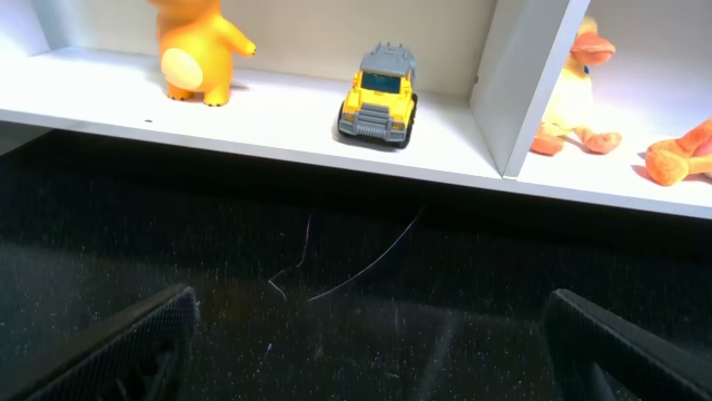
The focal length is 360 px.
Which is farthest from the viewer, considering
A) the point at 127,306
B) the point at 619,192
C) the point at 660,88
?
the point at 660,88

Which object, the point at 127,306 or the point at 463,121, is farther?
the point at 463,121

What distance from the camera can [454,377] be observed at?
0.25 metres

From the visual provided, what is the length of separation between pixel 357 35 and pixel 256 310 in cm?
33.1

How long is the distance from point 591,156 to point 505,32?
148 mm

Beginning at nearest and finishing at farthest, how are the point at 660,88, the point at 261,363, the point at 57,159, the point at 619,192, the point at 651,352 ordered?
the point at 651,352 → the point at 261,363 → the point at 619,192 → the point at 660,88 → the point at 57,159

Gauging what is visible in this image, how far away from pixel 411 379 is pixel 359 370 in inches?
1.39

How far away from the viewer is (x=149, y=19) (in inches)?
17.56

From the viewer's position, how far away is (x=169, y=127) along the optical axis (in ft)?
1.01

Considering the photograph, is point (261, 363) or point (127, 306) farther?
point (127, 306)

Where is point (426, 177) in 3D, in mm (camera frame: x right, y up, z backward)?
(64, 20, -301)

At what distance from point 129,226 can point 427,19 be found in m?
0.39

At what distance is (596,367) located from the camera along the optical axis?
76 millimetres

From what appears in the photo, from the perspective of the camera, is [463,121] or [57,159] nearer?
[463,121]

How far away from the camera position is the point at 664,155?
323 mm

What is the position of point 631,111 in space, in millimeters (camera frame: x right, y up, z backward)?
(311, 99, -394)

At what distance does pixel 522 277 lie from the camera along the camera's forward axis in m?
0.34

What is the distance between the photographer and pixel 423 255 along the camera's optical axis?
349 mm

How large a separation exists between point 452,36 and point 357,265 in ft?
0.95

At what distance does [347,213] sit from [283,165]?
120 mm

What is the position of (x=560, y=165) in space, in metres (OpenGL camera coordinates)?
(0.194, 0.033, -0.330)

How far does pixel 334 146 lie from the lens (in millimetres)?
309

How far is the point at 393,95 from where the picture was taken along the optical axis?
293mm
